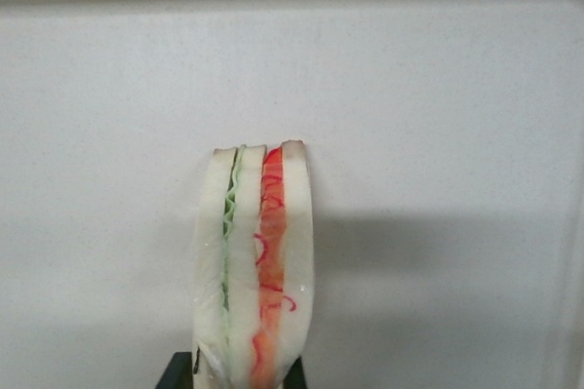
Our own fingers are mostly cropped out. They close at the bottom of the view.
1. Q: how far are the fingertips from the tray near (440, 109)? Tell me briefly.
15.7 cm away.
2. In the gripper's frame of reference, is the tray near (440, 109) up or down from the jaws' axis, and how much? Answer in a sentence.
It's 11.3 cm up in the gripper's frame.
